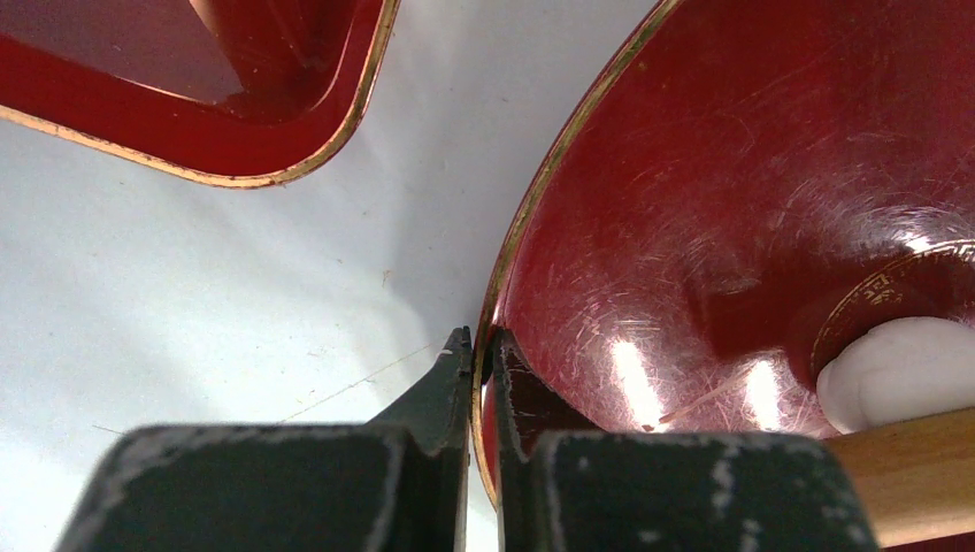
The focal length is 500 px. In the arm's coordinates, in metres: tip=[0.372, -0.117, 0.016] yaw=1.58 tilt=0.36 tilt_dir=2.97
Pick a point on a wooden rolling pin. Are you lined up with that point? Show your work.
Wooden rolling pin: pixel (905, 459)
Spot straight below the gripper: (485, 332)
Offset right in the picture ≈ 0.107 m
Offset up in the picture ≈ -0.014 m
Picture right, in the arm's axes = (cos(yaw), sin(yaw)) = (cos(1.58), sin(1.58)) = (-0.009, 1.000)
Picture up, in the arm's axes = (-sin(yaw), cos(yaw)) = (-1.000, -0.009)
Move = offset right * picture right + offset up * picture up = 0.107 * (-0.009, 1.000) + (-0.014) * (-1.000, -0.009) = (0.013, 0.107) m
Goal = tip + move = (0.372, -0.117) + (0.013, 0.107) = (0.385, -0.010) m
Length of the move = sqrt(0.013^2 + 0.107^2) = 0.108 m
Lined up (within 0.02 m)? 0.108 >= 0.02, so no
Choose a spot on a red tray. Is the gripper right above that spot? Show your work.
Red tray: pixel (212, 89)
Spot straight below the gripper: (485, 332)
Offset right in the picture ≈ -0.062 m
Offset up in the picture ≈ 0.073 m
Picture right, in the arm's axes = (cos(yaw), sin(yaw)) = (cos(1.58), sin(1.58)) = (-0.009, 1.000)
Picture up, in the arm's axes = (-sin(yaw), cos(yaw)) = (-1.000, -0.009)
Move = offset right * picture right + offset up * picture up = -0.062 * (-0.009, 1.000) + 0.073 * (-1.000, -0.009) = (-0.072, -0.063) m
Goal = tip + move = (0.372, -0.117) + (-0.072, -0.063) = (0.300, -0.180) m
Length of the move = sqrt((-0.072)^2 + (-0.063)^2) = 0.096 m
Lined up (within 0.02 m)? 0.096 >= 0.02, so no
